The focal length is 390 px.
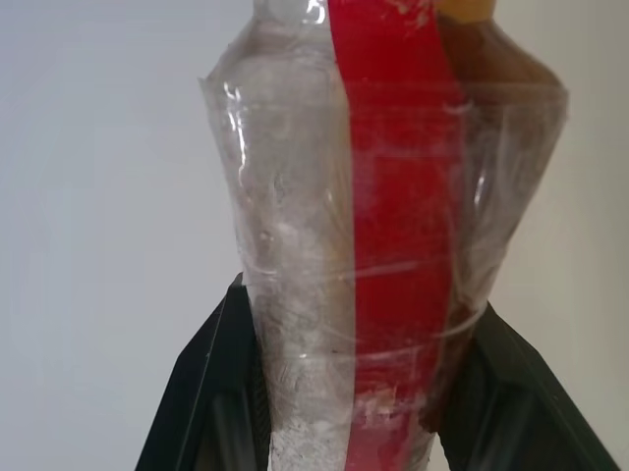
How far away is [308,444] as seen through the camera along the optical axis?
7.1cm

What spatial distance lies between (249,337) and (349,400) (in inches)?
0.80

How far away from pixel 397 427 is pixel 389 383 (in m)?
0.010

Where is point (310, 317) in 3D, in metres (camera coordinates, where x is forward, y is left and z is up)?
(0.064, 0.001, -0.013)

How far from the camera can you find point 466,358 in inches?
2.63

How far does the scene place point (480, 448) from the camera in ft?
0.210

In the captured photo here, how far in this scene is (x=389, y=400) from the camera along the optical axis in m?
0.066

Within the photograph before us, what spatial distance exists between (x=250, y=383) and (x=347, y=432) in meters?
0.021

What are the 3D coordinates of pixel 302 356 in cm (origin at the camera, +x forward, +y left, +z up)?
(6.6, 0.2, -2.0)

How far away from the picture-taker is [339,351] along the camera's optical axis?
6.4 centimetres

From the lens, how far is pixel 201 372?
6.2 centimetres

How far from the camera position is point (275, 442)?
7.3 centimetres

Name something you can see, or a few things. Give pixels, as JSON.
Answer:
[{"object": "red label strip", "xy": [394, 244]}]

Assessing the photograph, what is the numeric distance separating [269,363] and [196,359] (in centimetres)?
1.3

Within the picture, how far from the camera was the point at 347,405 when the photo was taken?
0.218 ft
